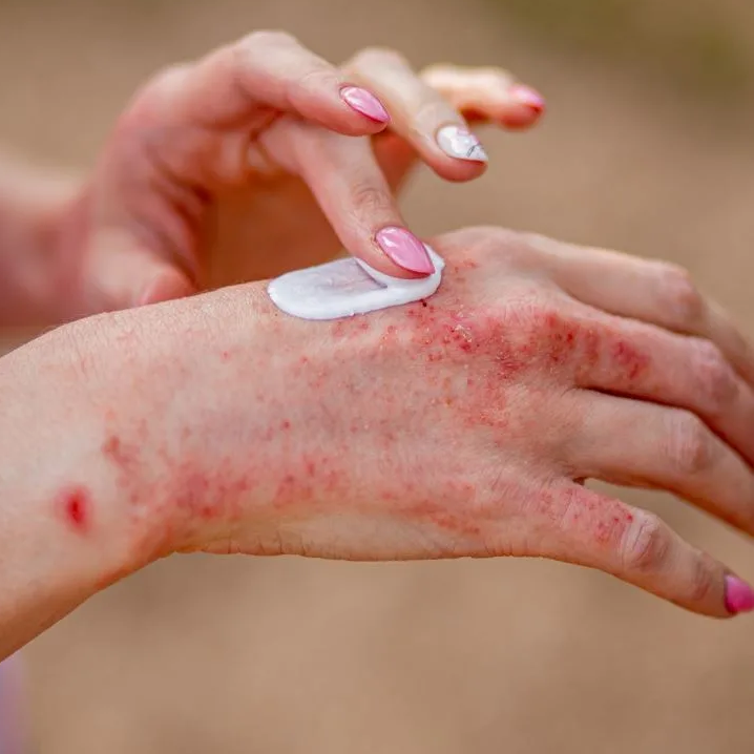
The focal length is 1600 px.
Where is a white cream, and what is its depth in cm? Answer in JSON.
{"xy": [349, 290], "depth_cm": 36.7}
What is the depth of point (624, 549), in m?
0.351
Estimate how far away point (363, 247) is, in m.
0.367
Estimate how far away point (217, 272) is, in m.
0.466
